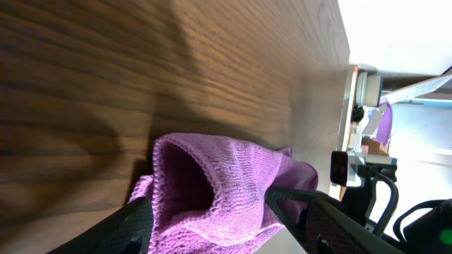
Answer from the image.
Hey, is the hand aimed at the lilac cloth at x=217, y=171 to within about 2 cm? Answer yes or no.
Yes

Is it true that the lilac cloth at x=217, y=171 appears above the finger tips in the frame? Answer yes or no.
Yes

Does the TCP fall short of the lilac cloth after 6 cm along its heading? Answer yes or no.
No

